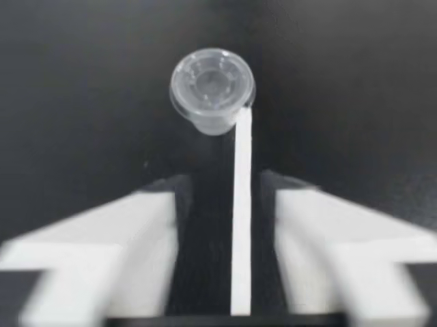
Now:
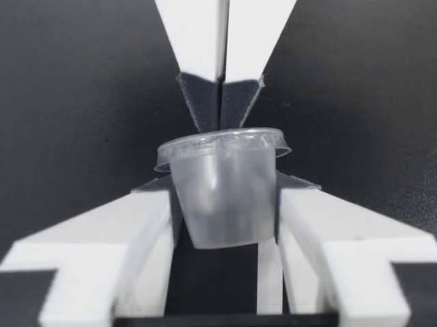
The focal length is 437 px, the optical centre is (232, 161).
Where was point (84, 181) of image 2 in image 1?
[126, 109]
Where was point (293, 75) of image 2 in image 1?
[258, 45]
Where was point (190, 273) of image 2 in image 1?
[193, 159]
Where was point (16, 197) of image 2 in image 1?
[84, 119]
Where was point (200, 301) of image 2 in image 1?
[199, 174]
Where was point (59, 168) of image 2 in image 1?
[110, 102]
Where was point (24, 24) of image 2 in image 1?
[81, 15]
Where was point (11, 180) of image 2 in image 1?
[81, 109]
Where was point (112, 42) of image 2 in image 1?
[139, 26]
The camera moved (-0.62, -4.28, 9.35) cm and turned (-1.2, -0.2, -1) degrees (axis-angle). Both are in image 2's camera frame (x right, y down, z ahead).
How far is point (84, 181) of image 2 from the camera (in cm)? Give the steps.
Match in image 1: (126, 109)
Lens distortion: small
Corrected for the turn = (126, 109) rotated by (1.2, 0.2, 1) degrees = (128, 98)
Disparity in y = 98 - 181 = -83 px
Pixels from centre = 98 - 161 = -63 px
Depth = (focal length × move down - pixels from centre × move ahead) / disparity = (437 × (-4.28) - (-63) × 9.35) / (-83) = (-1870.36 - (-589.05)) / (-83) = -1281.31 / (-83) = 15.4 cm
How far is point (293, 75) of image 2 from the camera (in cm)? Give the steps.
Match in image 1: (258, 45)
Lens distortion: small
Corrected for the turn = (258, 45) rotated by (1.2, 0.2, 1) degrees = (262, 36)
Disparity in y = 36 - 75 = -39 px
Pixels from centre = 36 - 161 = -125 px
Depth = (focal length × move down - pixels from centre × move ahead) / disparity = (437 × (-4.28) - (-125) × 9.35) / (-39) = (-1870.36 - (-1168.75)) / (-39) = -701.61 / (-39) = 18.0 cm
